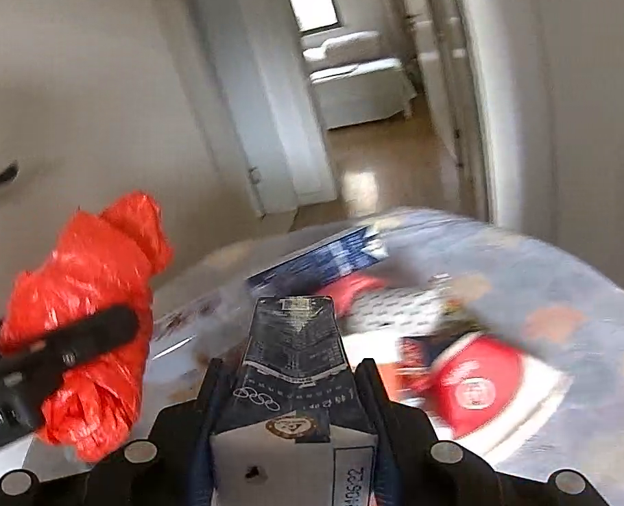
(1) What's the depth of the patterned cloth at (605, 320) in this frame in inches?
Solution: 11.0 inches
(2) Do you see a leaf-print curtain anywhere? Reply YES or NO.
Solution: NO
(3) Check: the spot at pixel (113, 62) nearer than 20 inches to camera? Reply YES or NO.
Solution: NO
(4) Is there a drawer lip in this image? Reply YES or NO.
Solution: NO
(5) Give me the range from the camera to the red bag at (91, 279). I need it in inches.
Solution: 6.3 inches
(6) Need the closer of the spot at pixel (516, 177) and the spot at pixel (270, 395) to the camera.
Solution: the spot at pixel (270, 395)
